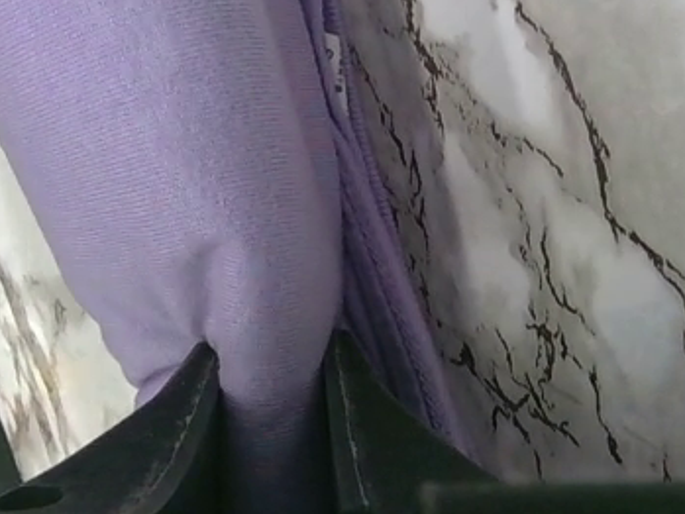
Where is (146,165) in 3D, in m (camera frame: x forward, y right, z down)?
(0.113, -0.029, -0.014)

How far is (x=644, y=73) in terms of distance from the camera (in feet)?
0.343

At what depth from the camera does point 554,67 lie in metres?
0.113

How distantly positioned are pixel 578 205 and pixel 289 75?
48 mm

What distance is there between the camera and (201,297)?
0.120 m

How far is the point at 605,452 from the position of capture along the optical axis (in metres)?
0.127

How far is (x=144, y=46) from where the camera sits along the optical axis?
107 millimetres

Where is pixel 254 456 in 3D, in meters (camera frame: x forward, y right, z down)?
(0.114, -0.013, 0.029)

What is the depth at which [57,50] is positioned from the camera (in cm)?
11.2

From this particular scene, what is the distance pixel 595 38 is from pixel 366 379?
59 mm

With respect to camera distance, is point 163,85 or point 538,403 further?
point 538,403

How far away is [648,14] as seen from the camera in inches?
4.00

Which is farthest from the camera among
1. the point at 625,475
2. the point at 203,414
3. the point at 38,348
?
the point at 38,348

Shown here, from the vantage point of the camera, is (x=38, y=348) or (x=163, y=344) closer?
(x=163, y=344)

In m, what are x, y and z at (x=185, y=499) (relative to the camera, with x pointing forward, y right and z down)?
(0.087, -0.018, 0.028)

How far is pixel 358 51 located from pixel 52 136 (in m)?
0.055

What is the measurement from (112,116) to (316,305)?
0.041 m

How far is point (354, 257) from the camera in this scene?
139 millimetres

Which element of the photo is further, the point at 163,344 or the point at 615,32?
the point at 163,344

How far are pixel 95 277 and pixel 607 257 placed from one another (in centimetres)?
8.4

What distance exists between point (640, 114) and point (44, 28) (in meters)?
0.087

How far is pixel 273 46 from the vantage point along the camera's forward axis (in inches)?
4.39

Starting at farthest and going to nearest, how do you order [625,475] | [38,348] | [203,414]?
[38,348]
[625,475]
[203,414]
